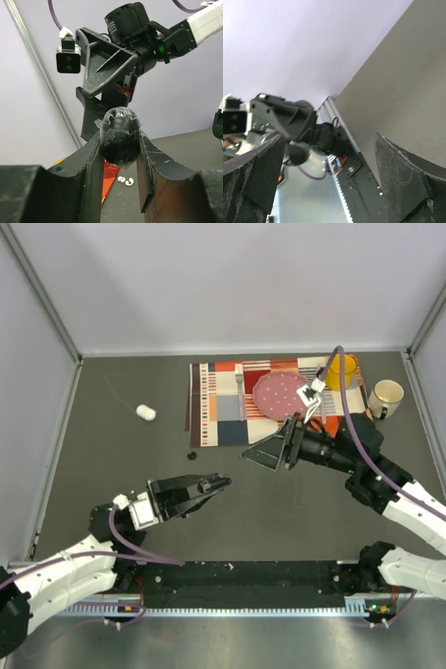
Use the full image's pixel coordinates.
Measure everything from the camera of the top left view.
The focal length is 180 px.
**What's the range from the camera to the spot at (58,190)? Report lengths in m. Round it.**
about 0.05 metres

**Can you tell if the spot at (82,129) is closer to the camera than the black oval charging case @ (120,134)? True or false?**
false

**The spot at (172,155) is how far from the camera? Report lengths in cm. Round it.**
about 63 centimetres

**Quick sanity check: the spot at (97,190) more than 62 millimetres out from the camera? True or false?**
true

